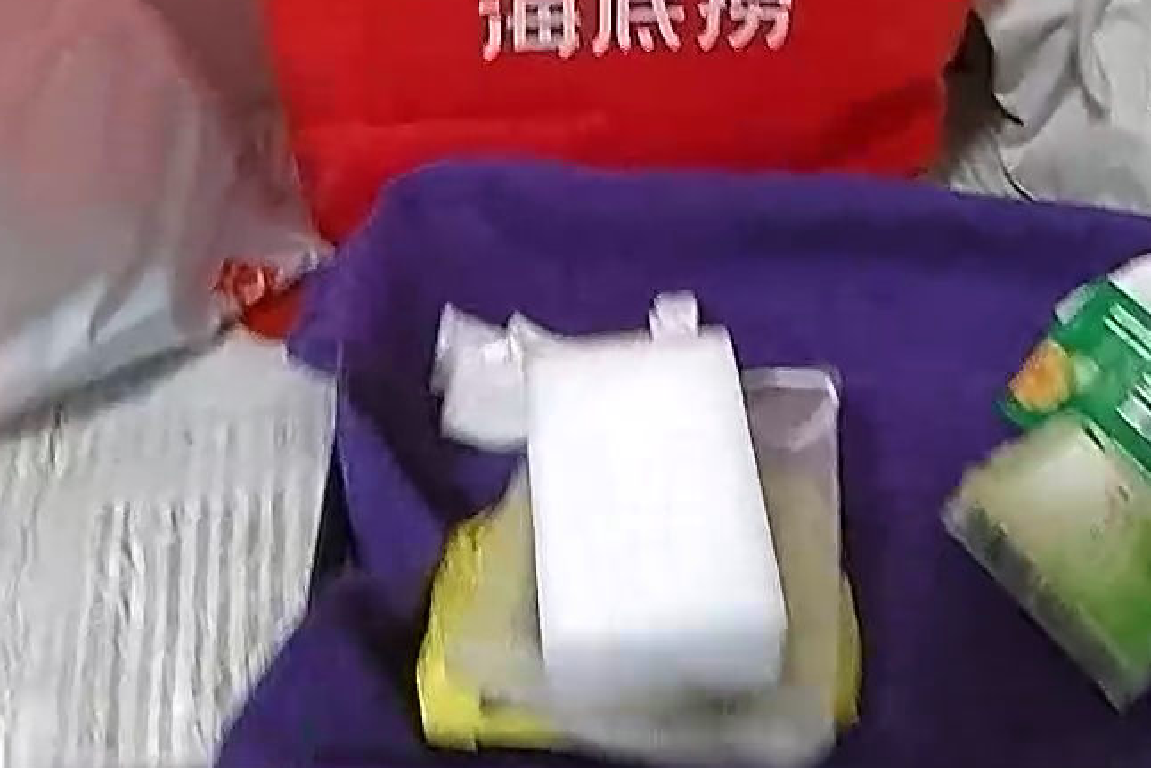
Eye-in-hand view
**To avoid crossing, the arm entering from the image's right edge should take which object, the white sponge block near (661, 599) or the green-white packet near (1146, 510)?**
the green-white packet

**If I want to set a napkin beside the white sponge block near (661, 599) on the side facing the green-white packet near (1146, 510), which side of the white sponge block near (661, 599) is that in the image, left or right?**
right

